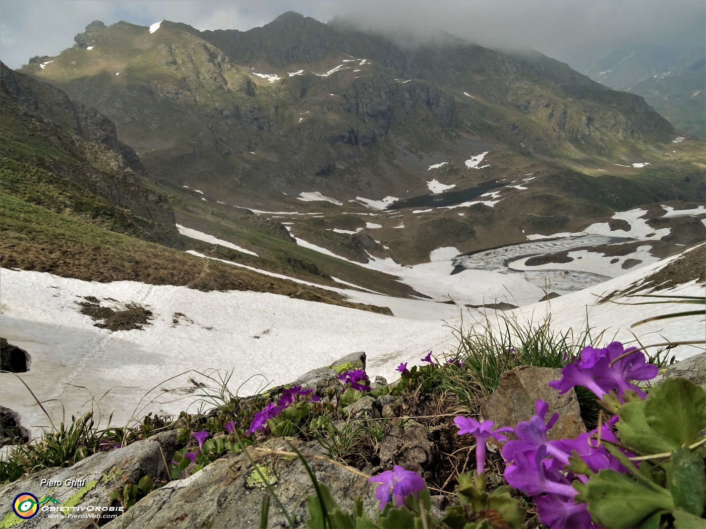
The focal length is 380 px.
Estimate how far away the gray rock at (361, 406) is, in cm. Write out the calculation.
Edges: (342, 410), (378, 411)
Real size ~ 31.1 cm
Apparent size = sqrt((378 - 342)**2 + (411 - 410)**2) = 36 px
Depth = focal length * real size / apparent size = 380 * 31.1 / 36 = 328.3 cm
